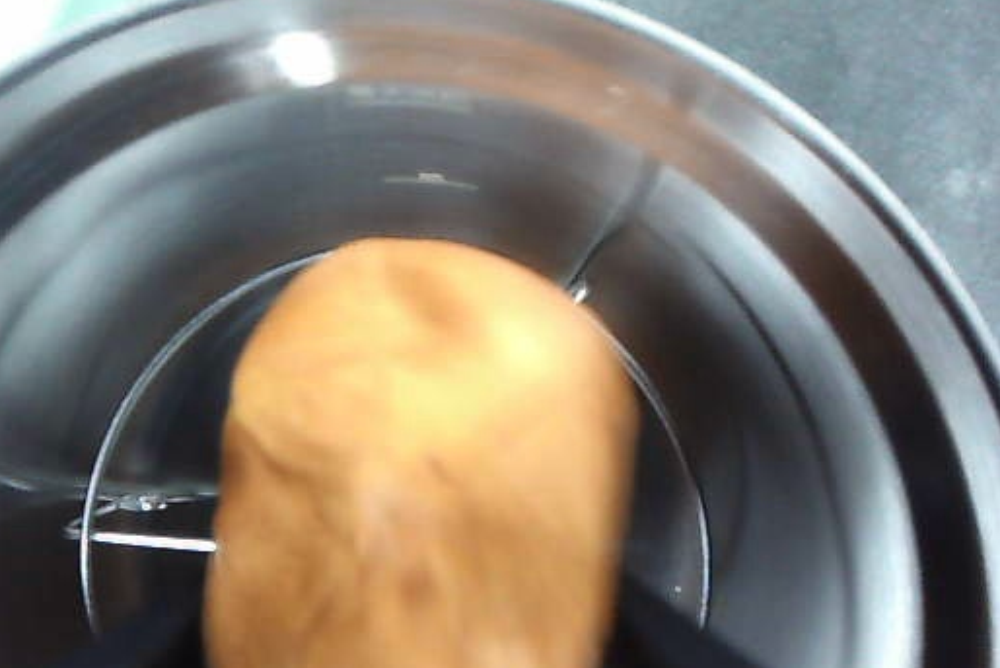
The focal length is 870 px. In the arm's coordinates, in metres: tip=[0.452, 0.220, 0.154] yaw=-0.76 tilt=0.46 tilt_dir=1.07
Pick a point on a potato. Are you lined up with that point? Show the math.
Potato: at (415, 540)
Spot straight below the gripper: (407, 591)
Gap right in the image ≈ 0.005 m
Gap up in the image ≈ 0.011 m
Image right, in the arm's axes = (cos(yaw), sin(yaw)) = (cos(-0.76), sin(-0.76)) = (0.725, -0.689)
Image up, in the arm's axes = (-sin(yaw), cos(yaw)) = (0.689, 0.725)
Move = gap right × image right + gap up × image up = 0.005 × (0.725, -0.689) + 0.011 × (0.689, 0.725) = (0.011, 0.005) m
Target = tip + move = (0.452, 0.220) + (0.011, 0.005) = (0.463, 0.225) m
Distance to move = √(0.011² + 0.005²) = 0.012 m
Lined up (within 0.02 m)? 0.012 < 0.02, so yes
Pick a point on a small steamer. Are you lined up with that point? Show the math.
Small steamer: at (853, 406)
Spot straight below the gripper: (407, 591)
Gap right in the image ≈ 0.055 m
Gap up in the image ≈ 0.026 m
Image right, in the arm's axes = (cos(yaw), sin(yaw)) = (cos(-0.76), sin(-0.76)) = (0.725, -0.689)
Image up, in the arm's axes = (-sin(yaw), cos(yaw)) = (0.689, 0.725)
Move = gap right × image right + gap up × image up = 0.055 × (0.725, -0.689) + 0.026 × (0.689, 0.725) = (0.058, -0.019) m
Target = tip + move = (0.452, 0.220) + (0.058, -0.019) = (0.510, 0.201) m
Distance to move = √(0.058² + (-0.019)²) = 0.061 m
Lined up (within 0.02 m)? 0.061 ≥ 0.02, so no
